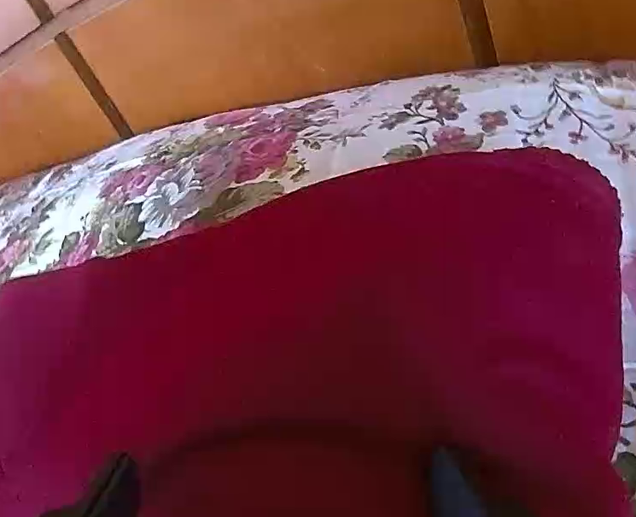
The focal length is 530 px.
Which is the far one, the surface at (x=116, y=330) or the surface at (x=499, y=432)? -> The surface at (x=116, y=330).
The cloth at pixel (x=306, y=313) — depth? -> ~148 millimetres.
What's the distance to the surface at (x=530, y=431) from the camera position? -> ~112 millimetres.
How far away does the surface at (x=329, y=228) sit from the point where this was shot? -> ~169 millimetres.
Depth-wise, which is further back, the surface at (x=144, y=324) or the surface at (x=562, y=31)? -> The surface at (x=562, y=31).
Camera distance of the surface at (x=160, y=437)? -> ~133 millimetres.
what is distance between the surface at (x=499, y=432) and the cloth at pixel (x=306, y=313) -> ~63 millimetres.
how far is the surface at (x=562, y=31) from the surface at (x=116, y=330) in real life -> ~355 millimetres.
